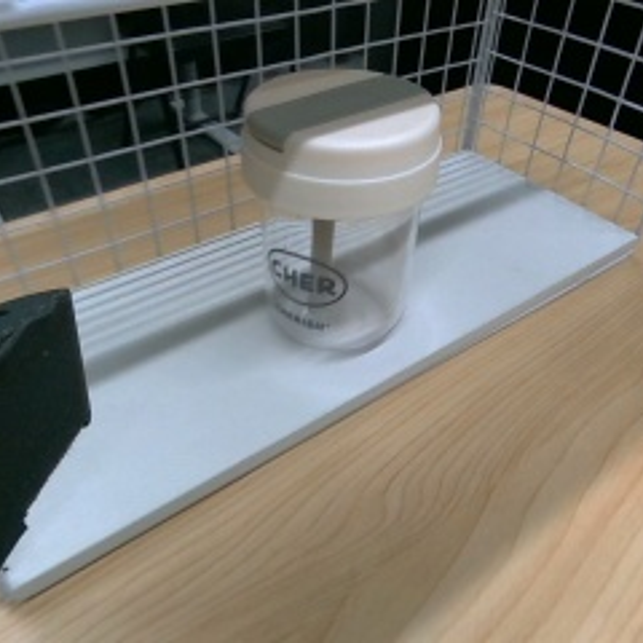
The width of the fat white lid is 76 millimeters.
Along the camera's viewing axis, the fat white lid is 214 millimeters out.
